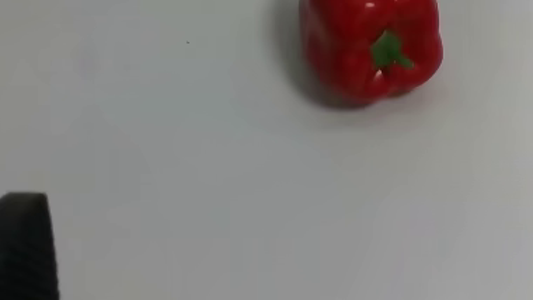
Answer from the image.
from the fingertips, is the red bell pepper located at x=372, y=41 under 0.7 metres away
Answer in JSON. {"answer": true}
